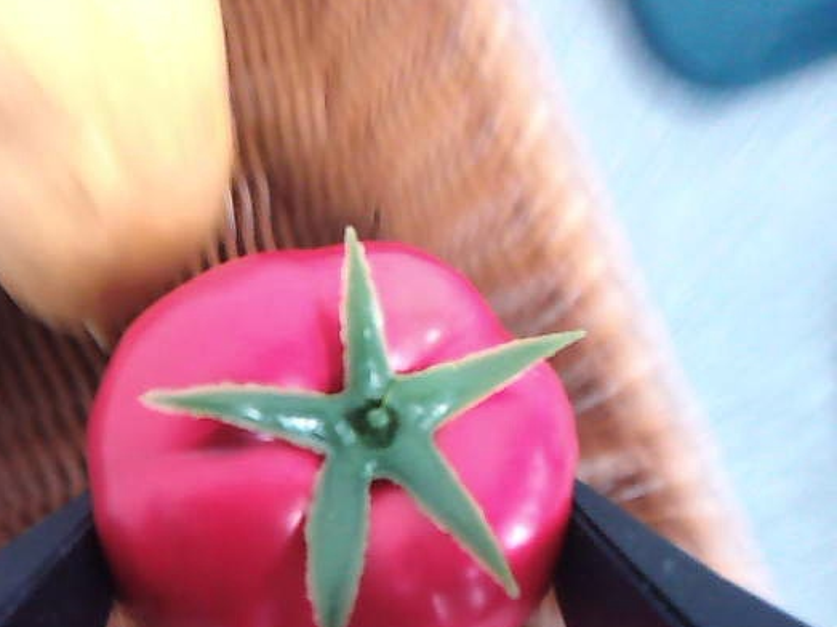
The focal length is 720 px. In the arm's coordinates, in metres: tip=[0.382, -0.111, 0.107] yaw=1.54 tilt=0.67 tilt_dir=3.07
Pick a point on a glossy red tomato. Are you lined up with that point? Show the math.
Glossy red tomato: at (341, 463)
Where the gripper would land, going straight down: (342, 493)
Error right in the picture: about 0.000 m
Error up in the picture: about 0.003 m
Picture right, in the arm's axes = (cos(yaw), sin(yaw)) = (cos(1.54), sin(1.54)) = (0.031, 1.000)
Picture up, in the arm's axes = (-sin(yaw), cos(yaw)) = (-1.000, 0.031)
Move = error right * picture right + error up * picture up = 0.000 * (0.031, 1.000) + 0.003 * (-1.000, 0.031) = (-0.003, 0.000) m
Target = tip + move = (0.382, -0.111) + (-0.003, 0.000) = (0.379, -0.111) m
Distance to move = sqrt((-0.003)^2 + 0.000^2) = 0.003 m
Lined up (within 0.02 m)? 0.003 < 0.02, so yes
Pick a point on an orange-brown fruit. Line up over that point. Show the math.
Orange-brown fruit: at (85, 111)
Where the gripper would land, going straight down: (342, 493)
Error right in the picture: about -0.048 m
Error up in the picture: about 0.073 m
Picture right, in the arm's axes = (cos(yaw), sin(yaw)) = (cos(1.54), sin(1.54)) = (0.031, 1.000)
Picture up, in the arm's axes = (-sin(yaw), cos(yaw)) = (-1.000, 0.031)
Move = error right * picture right + error up * picture up = -0.048 * (0.031, 1.000) + 0.073 * (-1.000, 0.031) = (-0.074, -0.046) m
Target = tip + move = (0.382, -0.111) + (-0.074, -0.046) = (0.308, -0.157) m
Distance to move = sqrt((-0.074)^2 + (-0.046)^2) = 0.087 m
Lined up to begin with (within 0.02 m)? 0.087 >= 0.02, so no
